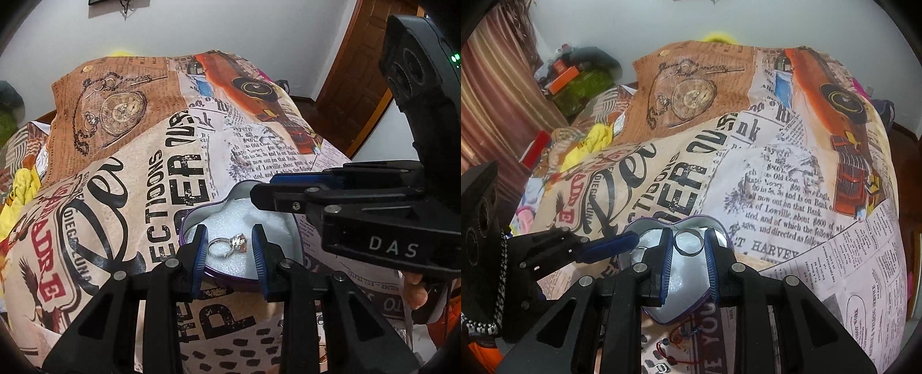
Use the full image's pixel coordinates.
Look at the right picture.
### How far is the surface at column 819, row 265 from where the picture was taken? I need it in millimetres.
That's 122 mm.

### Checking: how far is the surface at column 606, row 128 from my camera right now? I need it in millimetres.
Somewhere near 569 mm.

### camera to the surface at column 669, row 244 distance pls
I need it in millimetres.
The camera is 99 mm from the surface at column 669, row 244.

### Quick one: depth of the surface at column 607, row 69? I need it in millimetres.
1251 mm or so.

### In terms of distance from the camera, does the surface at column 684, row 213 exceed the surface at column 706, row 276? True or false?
true

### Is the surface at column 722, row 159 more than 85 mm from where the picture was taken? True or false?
true

